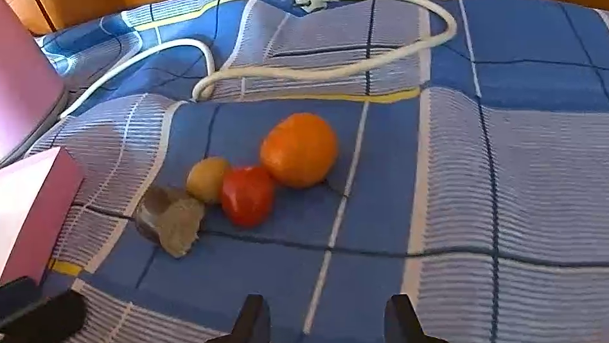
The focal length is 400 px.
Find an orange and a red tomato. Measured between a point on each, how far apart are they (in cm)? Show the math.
Orange: pixel (300, 147), depth ≈ 19.5 cm
Red tomato: pixel (247, 187), depth ≈ 19.4 cm
Offset across the image ≈ 3.3 cm
Depth offset = 19.5 − 19.4 = 0.1 cm
Total distance = √(offset across the image² + depth offset²) = √(3.3² + 0.1²) = 3.3 cm
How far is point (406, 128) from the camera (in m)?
0.219
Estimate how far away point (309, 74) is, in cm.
22.4
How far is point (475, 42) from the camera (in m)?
0.262
